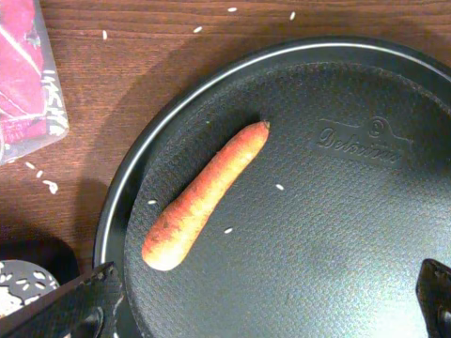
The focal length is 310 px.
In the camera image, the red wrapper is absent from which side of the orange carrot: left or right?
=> right
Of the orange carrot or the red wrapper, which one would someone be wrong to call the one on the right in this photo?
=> the red wrapper
